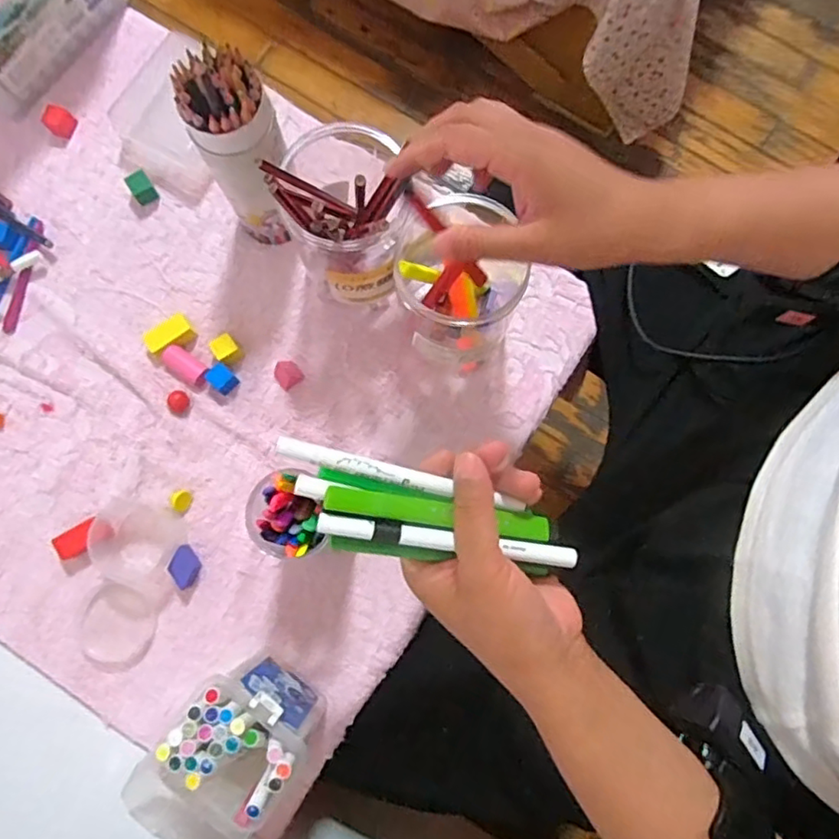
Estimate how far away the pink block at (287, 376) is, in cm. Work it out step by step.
Edges: (278, 361), (296, 385)
Real span: about 2.7 cm
Span in pixels = sqrt((296 - 278)^2 + (385 - 361)^2) = 30 px
Focal length: about 600 px
Depth = focal length * real span / span in pixels = 600 * 2.7 / 30 = 54.0 cm
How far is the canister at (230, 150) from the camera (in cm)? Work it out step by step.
Edges: (200, 49), (287, 241)
Real span: about 17.0 cm
Span in pixels = sqrt((287 - 200)^2 + (241 - 49)^2) = 211 px
Depth = focal length * real span / span in pixels = 600 * 17.0 / 211 = 48.3 cm
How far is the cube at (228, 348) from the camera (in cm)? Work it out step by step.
Edges: (217, 336), (235, 363)
Real span: about 2.9 cm
Span in pixels = sqrt((235 - 217)^2 + (363 - 336)^2) = 32 px
Depth = focal length * real span / span in pixels = 600 * 2.9 / 32 = 54.4 cm
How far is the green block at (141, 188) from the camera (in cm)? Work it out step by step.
Edges: (132, 172), (150, 205)
Real span: about 3.4 cm
Span in pixels = sqrt((150 - 132)^2 + (205 - 172)^2) = 38 px
Depth = focal length * real span / span in pixels = 600 * 3.4 / 38 = 53.7 cm
